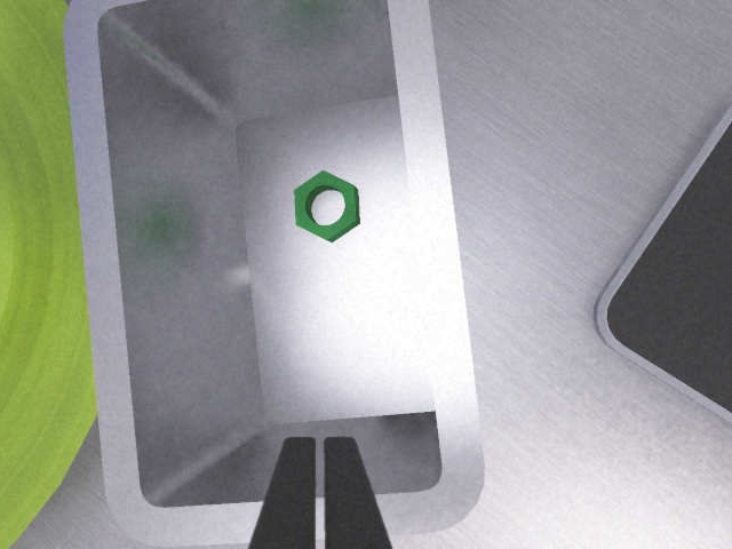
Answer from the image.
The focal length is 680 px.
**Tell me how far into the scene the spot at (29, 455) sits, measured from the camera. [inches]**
7.0 in

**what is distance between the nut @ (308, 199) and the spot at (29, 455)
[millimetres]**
101 mm

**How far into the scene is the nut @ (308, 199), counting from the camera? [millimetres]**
180 mm

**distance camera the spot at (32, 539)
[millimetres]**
197 mm

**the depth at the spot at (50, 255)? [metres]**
0.188 m

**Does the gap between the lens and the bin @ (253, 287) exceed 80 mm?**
yep

